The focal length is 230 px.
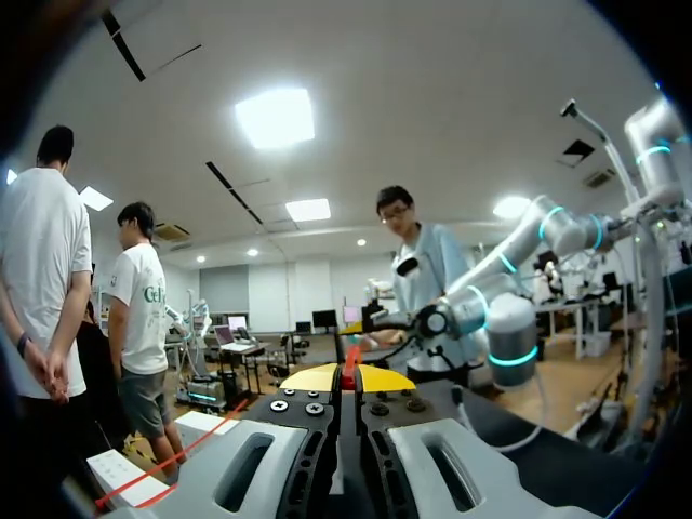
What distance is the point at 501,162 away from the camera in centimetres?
224.2

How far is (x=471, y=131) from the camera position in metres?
1.792

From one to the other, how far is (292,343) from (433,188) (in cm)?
345.3

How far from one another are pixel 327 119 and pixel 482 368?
279.9cm

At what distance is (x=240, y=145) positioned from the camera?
176.9 cm

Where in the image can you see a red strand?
[348, 362]

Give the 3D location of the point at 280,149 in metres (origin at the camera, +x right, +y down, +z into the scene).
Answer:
(-0.693, -1.153, 1.968)

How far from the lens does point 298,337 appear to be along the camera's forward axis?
4415 millimetres

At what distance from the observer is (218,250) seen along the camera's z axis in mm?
4045

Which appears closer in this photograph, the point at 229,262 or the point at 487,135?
the point at 487,135

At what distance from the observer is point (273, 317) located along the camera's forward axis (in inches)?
181.47

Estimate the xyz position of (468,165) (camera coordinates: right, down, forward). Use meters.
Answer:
(1.466, -1.262, 2.391)

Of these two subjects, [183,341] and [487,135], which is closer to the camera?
[487,135]

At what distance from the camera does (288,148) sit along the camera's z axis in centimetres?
196.8

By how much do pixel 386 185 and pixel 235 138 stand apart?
1919 mm

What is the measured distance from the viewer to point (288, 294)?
469.1 centimetres

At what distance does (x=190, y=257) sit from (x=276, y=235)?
2236 millimetres

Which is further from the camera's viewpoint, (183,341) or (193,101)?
(183,341)
